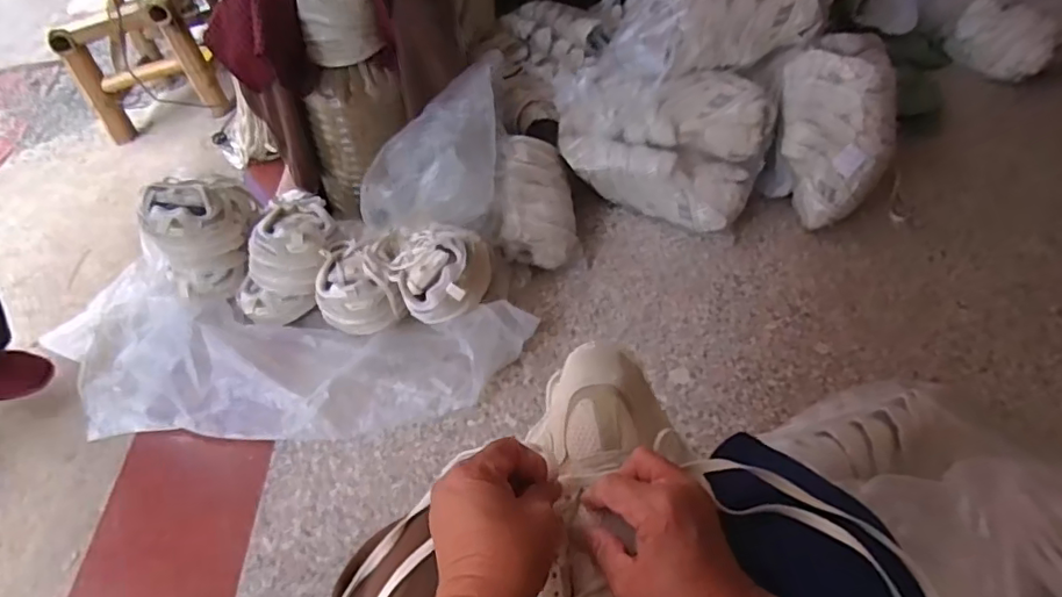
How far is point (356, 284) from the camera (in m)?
0.992
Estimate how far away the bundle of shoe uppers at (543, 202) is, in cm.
120.3
